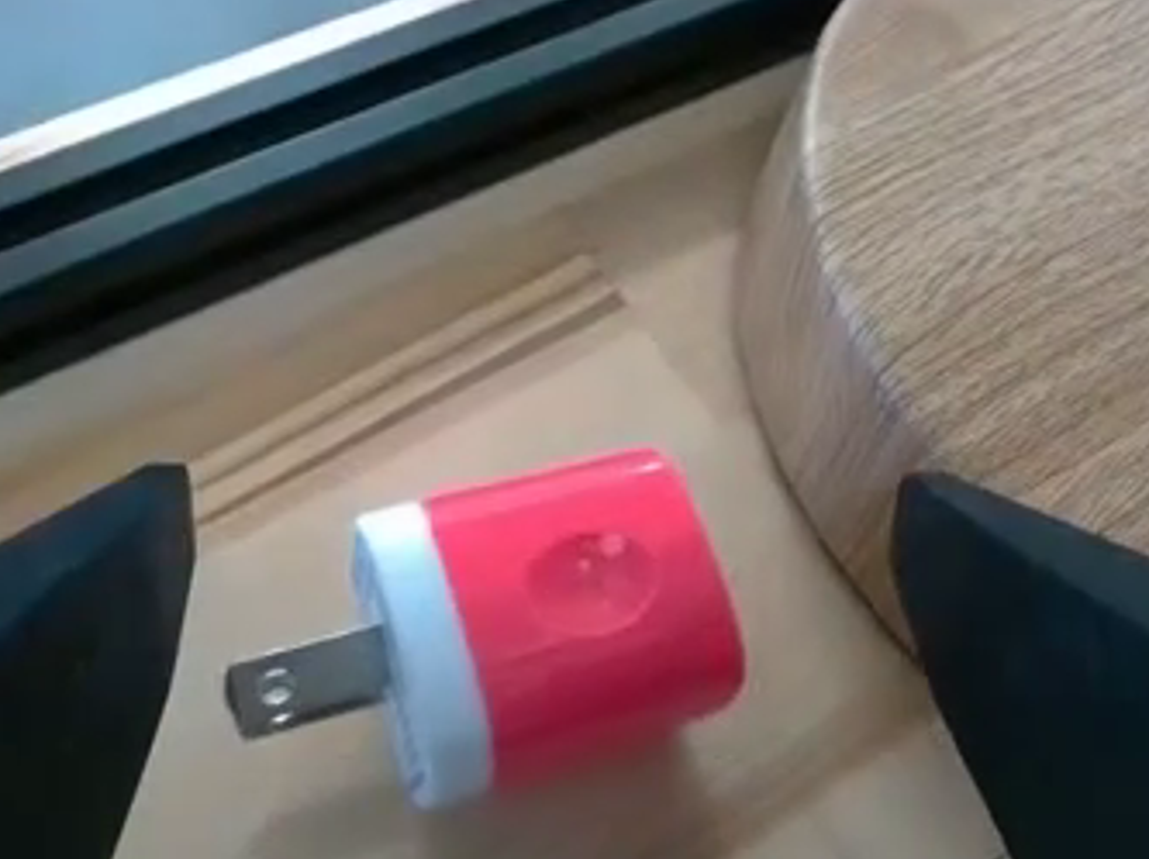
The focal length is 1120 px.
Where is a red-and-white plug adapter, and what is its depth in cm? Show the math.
Position in the image: (543, 646)
Endpoints: (228, 705), (719, 576)
Span in the image = √((719 − 228)² + (705 − 576)²) = 508 px
Actual span ≈ 5.2 cm
Distance from the camera = focal length × actual span ÷ span in the image = 1120 × 5.2 ÷ 508 = 11.5 cm
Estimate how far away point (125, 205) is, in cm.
14.8
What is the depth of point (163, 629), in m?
0.099
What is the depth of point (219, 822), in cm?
12.2
